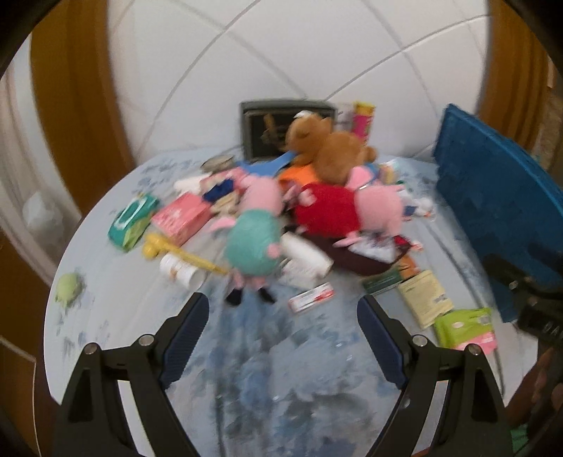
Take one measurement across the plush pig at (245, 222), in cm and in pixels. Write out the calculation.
True span ≈ 20.0 cm
Opposite edges: (243, 288), (248, 175)
Apparent span = √((248 − 243)² + (288 − 175)²) = 113 px
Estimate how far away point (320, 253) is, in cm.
35.2
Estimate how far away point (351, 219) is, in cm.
33.9
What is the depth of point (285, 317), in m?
0.322
